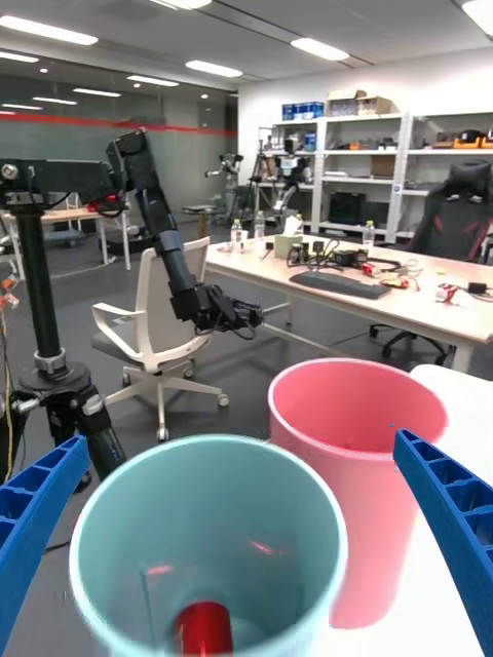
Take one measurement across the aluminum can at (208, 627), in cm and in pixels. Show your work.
Real span ≈ 4.4 cm
Endpoints: (174, 631), (231, 626)
Apparent span = √((231 - 174)² + (631 - 626)²) = 57 px
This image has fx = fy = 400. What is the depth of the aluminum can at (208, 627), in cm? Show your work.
Distance = focal length × real span / apparent span = 400 × 4.4 / 57 = 30.9 cm
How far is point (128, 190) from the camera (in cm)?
56.6
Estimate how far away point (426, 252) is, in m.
2.882
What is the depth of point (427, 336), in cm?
142.7
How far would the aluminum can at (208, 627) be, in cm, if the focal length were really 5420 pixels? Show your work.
Distance = focal length × real span / apparent span = 5420 × 4.4 / 57 = 418.4 cm
